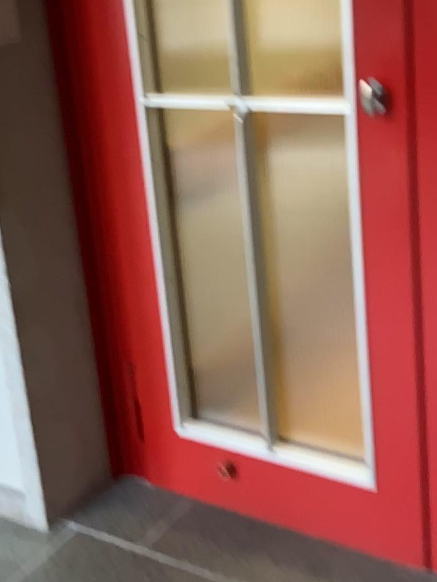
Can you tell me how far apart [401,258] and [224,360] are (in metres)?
0.96

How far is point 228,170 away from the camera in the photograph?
270 cm

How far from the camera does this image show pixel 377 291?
206 cm

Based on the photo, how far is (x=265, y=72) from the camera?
2.17 metres

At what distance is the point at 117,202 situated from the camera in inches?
93.6

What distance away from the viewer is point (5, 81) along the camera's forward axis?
2199 millimetres

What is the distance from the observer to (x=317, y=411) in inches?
118

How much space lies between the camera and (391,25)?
6.13 feet

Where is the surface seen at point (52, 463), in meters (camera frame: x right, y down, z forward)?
(-0.42, 0.44, 2.53)

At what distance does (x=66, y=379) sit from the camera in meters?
2.53

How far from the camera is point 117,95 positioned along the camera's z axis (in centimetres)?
226

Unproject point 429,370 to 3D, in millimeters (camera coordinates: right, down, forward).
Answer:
(437, 163, 2098)

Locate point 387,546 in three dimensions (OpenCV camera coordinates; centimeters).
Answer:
(39, 58, 234)
